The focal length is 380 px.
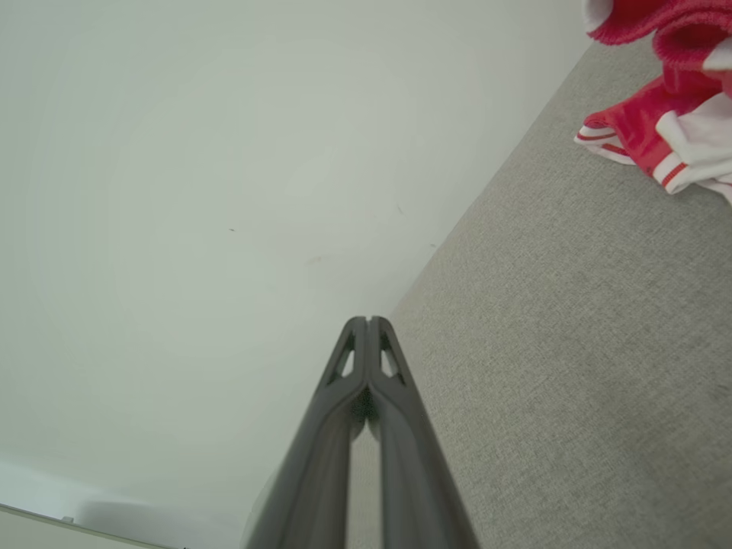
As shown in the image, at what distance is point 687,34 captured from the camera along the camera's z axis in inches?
5.46

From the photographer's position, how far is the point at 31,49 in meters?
0.56

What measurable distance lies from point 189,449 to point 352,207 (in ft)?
2.66

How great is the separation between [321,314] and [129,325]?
0.41 meters

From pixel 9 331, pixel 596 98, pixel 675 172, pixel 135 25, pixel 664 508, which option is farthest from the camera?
pixel 9 331

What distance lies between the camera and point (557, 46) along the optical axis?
560 millimetres

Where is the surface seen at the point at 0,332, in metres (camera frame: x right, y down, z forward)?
(-0.817, 0.127, 0.792)

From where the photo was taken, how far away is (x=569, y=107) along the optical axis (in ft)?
1.08

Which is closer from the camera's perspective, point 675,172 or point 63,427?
point 675,172

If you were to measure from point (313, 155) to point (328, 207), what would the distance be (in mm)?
88

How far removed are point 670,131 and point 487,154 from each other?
0.49 meters

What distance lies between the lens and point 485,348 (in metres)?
0.26

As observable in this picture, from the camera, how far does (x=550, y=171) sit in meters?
0.30

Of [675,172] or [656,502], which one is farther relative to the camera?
[675,172]

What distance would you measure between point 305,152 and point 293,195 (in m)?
0.08

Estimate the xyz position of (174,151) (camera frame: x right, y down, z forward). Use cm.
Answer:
(-32.1, -20.4, 63.0)

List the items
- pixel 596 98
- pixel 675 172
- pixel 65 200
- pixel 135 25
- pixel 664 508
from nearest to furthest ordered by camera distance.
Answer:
pixel 664 508 < pixel 675 172 < pixel 596 98 < pixel 135 25 < pixel 65 200

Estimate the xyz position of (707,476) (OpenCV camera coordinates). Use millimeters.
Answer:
(119, 70, 116)

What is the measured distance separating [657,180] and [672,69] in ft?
0.18

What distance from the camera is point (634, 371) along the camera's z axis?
157 mm

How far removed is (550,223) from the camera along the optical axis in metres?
0.26

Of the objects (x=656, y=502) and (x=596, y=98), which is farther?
(x=596, y=98)

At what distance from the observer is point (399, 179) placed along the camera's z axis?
0.65 meters
